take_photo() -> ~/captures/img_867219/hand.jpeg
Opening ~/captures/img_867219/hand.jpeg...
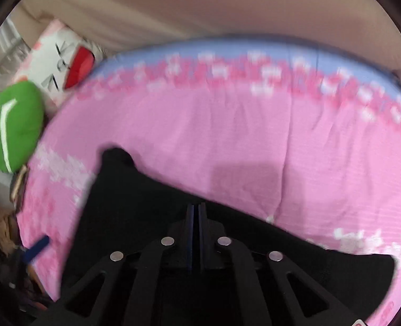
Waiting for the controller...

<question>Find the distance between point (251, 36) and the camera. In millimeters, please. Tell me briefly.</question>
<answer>Roughly 276 mm.</answer>
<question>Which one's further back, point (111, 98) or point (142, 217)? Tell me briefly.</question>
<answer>Probably point (111, 98).</answer>
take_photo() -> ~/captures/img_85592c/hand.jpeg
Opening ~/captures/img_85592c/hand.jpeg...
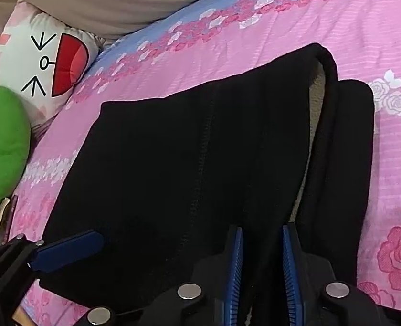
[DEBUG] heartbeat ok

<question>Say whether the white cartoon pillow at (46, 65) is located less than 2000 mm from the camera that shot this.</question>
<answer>Yes</answer>
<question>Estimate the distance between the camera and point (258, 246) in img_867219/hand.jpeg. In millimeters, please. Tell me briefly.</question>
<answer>Close to 98 mm.</answer>
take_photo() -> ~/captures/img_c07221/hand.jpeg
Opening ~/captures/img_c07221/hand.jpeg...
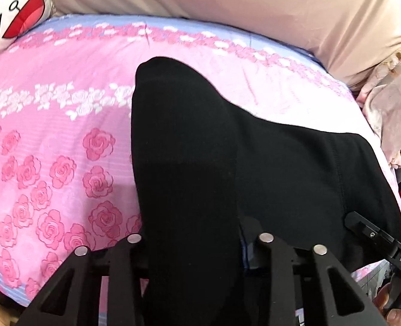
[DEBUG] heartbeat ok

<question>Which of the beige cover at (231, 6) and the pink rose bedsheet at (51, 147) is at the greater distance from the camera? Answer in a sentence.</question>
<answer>The beige cover is further.</answer>
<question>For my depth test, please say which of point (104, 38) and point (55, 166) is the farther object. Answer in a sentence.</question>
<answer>Point (104, 38) is deeper.</answer>
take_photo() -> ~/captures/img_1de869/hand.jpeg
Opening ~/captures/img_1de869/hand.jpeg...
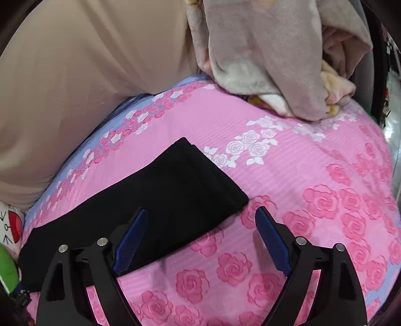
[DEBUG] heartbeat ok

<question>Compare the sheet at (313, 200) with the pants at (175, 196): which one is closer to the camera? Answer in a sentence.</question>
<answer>The sheet sits closer.</answer>
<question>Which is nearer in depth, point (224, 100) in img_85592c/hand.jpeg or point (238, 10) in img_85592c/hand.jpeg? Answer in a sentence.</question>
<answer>It's point (224, 100) in img_85592c/hand.jpeg.</answer>
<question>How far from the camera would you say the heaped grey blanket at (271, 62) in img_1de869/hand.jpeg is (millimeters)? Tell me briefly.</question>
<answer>Close to 216 mm.</answer>
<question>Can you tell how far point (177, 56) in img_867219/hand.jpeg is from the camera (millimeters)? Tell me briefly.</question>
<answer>Maybe 306 mm.</answer>
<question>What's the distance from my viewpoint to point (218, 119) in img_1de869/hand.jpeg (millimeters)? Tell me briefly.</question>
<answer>About 258 mm.</answer>
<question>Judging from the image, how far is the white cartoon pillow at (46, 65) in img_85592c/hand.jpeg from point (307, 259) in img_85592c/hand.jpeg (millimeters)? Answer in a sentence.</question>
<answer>It's about 878 mm.</answer>
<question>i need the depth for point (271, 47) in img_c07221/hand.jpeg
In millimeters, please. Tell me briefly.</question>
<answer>Approximately 467 mm.</answer>
